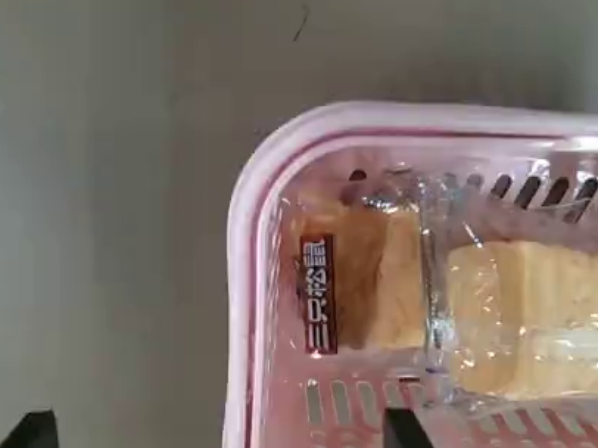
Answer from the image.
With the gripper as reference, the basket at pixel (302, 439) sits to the right.
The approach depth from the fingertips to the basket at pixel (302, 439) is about 176 mm.
